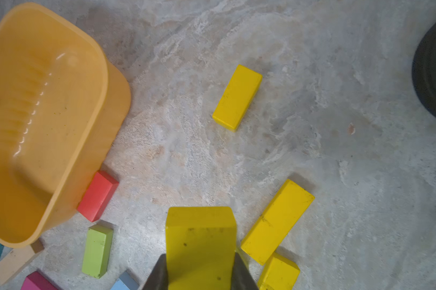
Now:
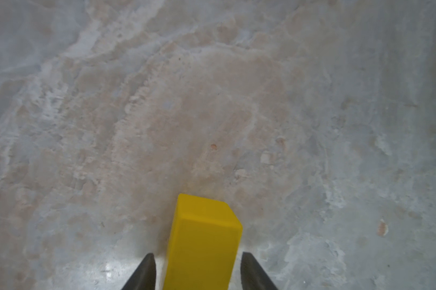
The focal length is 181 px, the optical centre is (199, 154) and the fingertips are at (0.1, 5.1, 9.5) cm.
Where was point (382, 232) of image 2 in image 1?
[350, 131]
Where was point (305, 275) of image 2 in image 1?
[293, 141]
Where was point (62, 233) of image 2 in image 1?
[185, 80]
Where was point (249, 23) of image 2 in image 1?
[292, 5]
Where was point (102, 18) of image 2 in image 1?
out of view
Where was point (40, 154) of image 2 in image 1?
[189, 46]
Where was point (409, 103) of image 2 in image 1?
[381, 56]
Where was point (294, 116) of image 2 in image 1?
[305, 51]
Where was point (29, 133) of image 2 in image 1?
[188, 37]
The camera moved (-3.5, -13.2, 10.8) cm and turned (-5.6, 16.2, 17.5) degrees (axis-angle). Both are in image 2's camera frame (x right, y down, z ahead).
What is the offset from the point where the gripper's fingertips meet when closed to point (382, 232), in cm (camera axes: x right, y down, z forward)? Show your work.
Match in image 1: (350, 131)
Lens distortion: small
Without the rotation = (350, 131) rotated by (5.6, -16.2, -17.5) degrees = (268, 86)
Disparity in y = 86 - 232 = -146 px
Pixels from centre = 86 - 154 = -68 px
Depth = (focal length · move down - pixels from centre · move ahead) / disparity = (181 · (-13.2) - (-68) · 10.8) / (-146) = (-2389.2 - (-734.4)) / (-146) = -1654.8 / (-146) = 11.3 cm
Right of the camera ≈ 11.5 cm
Down from the camera ≈ 4.6 cm
From the fingertips = (right, down, depth) - fingertips = (11.5, 4.6, 11.3) - (0.1, 5.1, 9.5) = (11.4, -0.5, 1.8) cm
If I closed now, would that point be between the fingertips? no
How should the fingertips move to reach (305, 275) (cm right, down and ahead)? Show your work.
Match in image 1: (293, 141)
Lens distortion: small
Without the rotation = (293, 141) rotated by (5.6, -16.2, -17.5) degrees = (227, 107)
Disparity in y = 107 - 275 = -168 px
Pixels from centre = 107 - 154 = -47 px
Depth = (focal length · move down - pixels from centre · move ahead) / disparity = (181 · (-13.2) - (-47) · 10.8) / (-168) = (-2389.2 - (-507.6)) / (-168) = -1881.6 / (-168) = 11.2 cm
Right of the camera ≈ 6.6 cm
Down from the camera ≈ 7.0 cm
From the fingertips = (right, down, depth) - fingertips = (6.6, 7.0, 11.2) - (0.1, 5.1, 9.5) = (6.5, 1.9, 1.7) cm
If I closed now, would that point be between the fingertips? no
